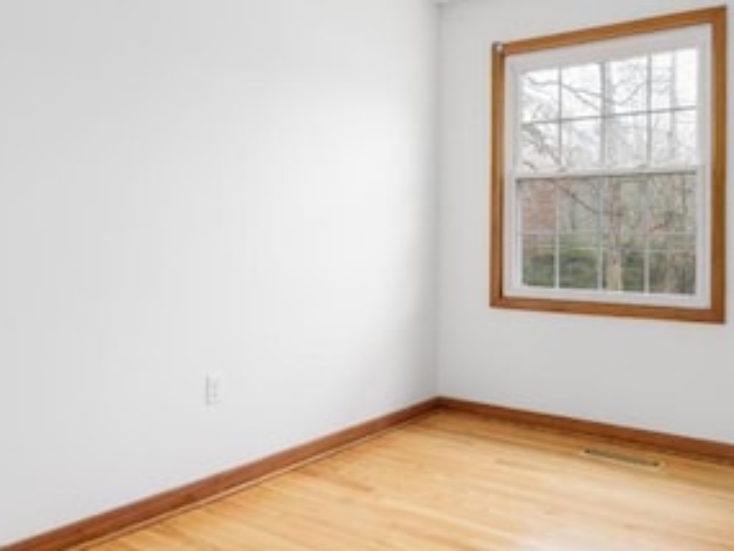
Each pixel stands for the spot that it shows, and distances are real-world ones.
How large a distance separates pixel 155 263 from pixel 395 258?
65.8 inches

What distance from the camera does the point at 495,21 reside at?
14.1 ft

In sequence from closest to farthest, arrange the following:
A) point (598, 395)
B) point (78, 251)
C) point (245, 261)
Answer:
point (78, 251), point (245, 261), point (598, 395)

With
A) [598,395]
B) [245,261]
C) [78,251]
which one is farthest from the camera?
[598,395]

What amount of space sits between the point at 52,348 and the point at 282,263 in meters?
1.19

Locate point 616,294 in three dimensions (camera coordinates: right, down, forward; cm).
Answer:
(142, 10, 395)

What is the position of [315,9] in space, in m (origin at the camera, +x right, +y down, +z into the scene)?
(-0.26, -1.39, 3.65)

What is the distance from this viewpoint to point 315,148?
3.69m

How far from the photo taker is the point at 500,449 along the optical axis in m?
3.81

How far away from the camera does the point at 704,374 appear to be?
3.61 m

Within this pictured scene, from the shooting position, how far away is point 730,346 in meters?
3.54

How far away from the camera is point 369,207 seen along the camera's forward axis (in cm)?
407

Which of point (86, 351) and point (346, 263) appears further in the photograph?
point (346, 263)

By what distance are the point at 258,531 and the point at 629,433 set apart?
2.12 m

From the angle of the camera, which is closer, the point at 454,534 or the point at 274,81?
the point at 454,534

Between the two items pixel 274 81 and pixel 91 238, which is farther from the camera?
pixel 274 81

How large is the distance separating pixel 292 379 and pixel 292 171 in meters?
1.05

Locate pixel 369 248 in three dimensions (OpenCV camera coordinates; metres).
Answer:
(0.03, -0.16, 4.08)

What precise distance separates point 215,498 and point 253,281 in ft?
3.19

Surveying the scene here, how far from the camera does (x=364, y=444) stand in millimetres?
3961

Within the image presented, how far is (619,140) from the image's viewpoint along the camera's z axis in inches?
155

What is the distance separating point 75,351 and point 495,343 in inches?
98.7

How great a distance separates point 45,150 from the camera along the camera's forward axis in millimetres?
2592
